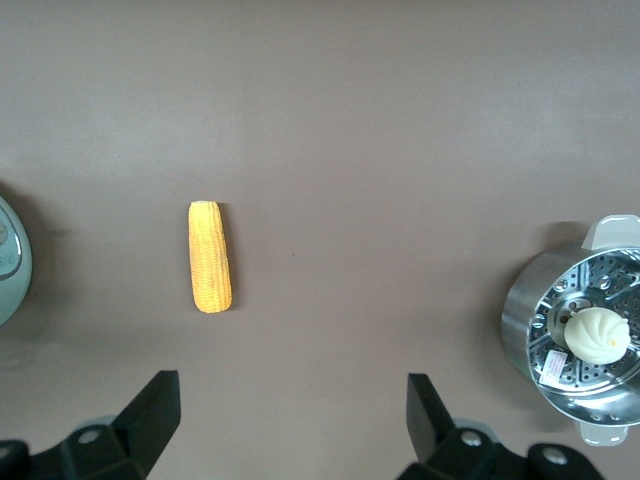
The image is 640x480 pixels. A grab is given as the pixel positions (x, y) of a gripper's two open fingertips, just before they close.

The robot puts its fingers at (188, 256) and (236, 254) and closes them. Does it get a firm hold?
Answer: Yes

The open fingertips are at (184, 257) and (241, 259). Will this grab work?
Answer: Yes

